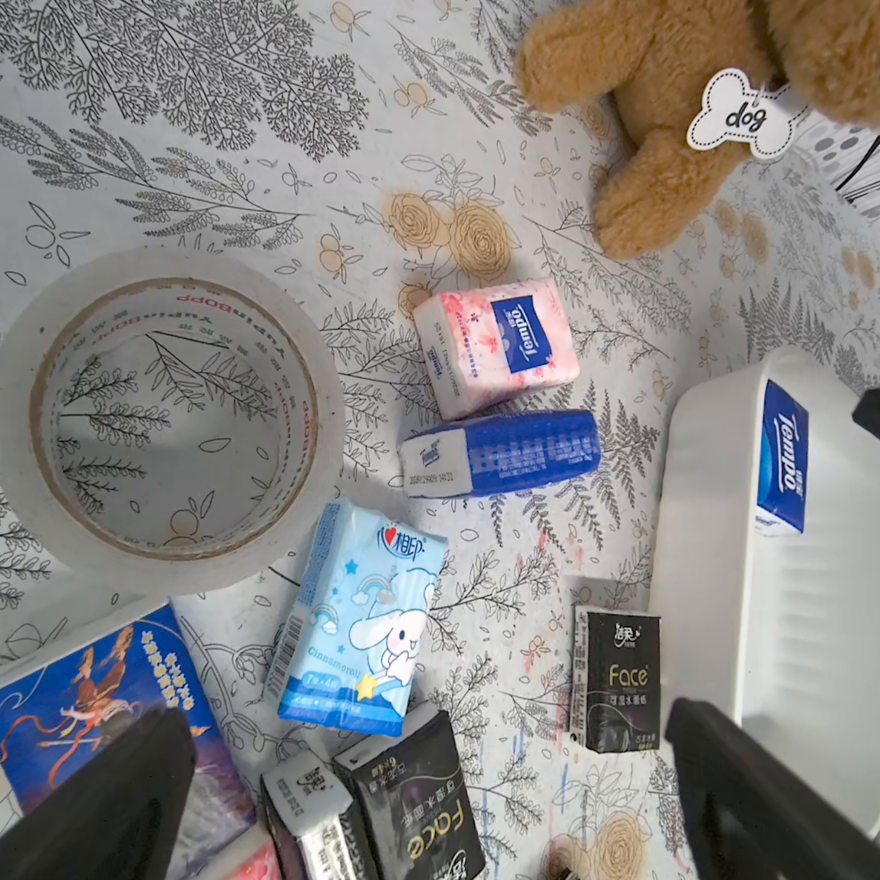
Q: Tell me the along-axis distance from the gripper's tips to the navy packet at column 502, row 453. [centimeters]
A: Around 11.7 cm
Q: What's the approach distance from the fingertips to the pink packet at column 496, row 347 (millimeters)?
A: Around 166 mm
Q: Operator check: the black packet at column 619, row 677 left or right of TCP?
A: Right
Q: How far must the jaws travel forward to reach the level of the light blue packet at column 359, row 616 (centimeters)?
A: Around 7.8 cm
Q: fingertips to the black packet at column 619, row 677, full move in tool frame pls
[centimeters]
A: Right: 9.9 cm, down: 13.0 cm and forward: 11.6 cm
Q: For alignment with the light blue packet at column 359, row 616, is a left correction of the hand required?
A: Yep
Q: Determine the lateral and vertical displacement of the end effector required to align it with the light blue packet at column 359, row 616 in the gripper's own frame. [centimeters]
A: Left: 2.2 cm and down: 5.3 cm
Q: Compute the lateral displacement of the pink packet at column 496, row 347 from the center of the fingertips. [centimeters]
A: Right: 3.6 cm
